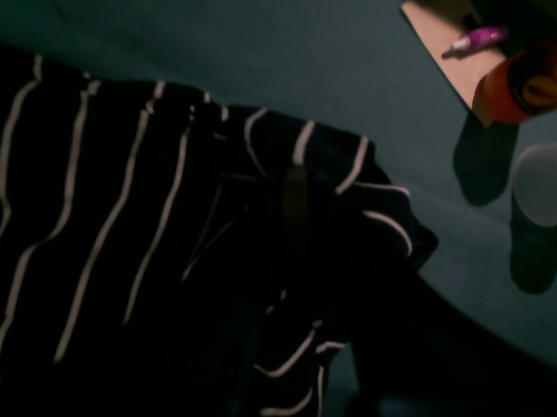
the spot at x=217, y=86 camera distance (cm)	22.5
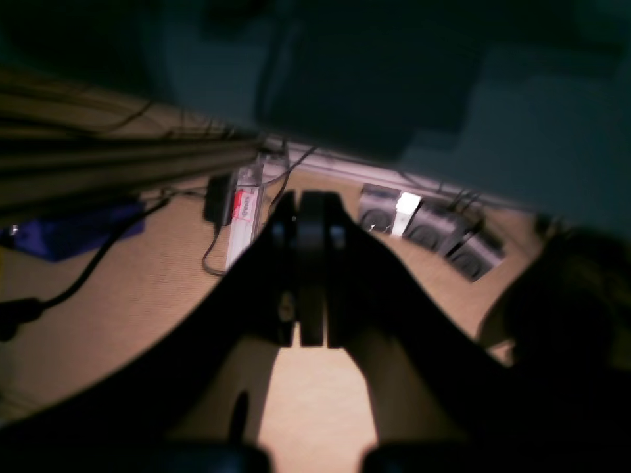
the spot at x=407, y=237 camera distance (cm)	83.1
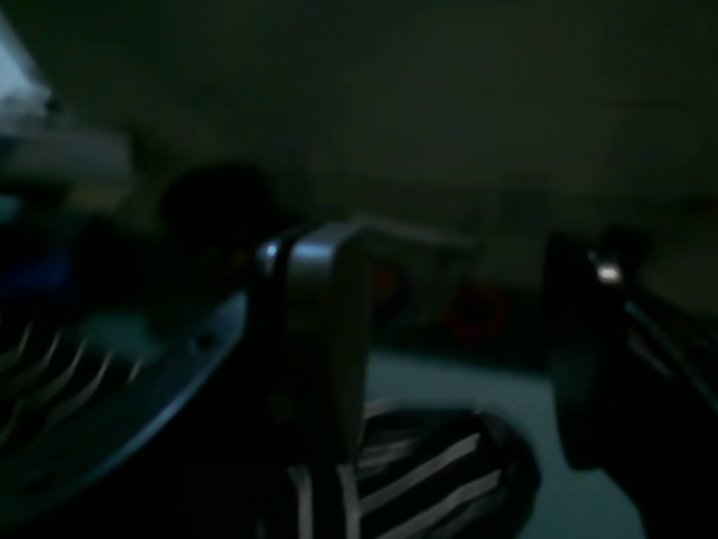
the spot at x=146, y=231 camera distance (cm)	54.6
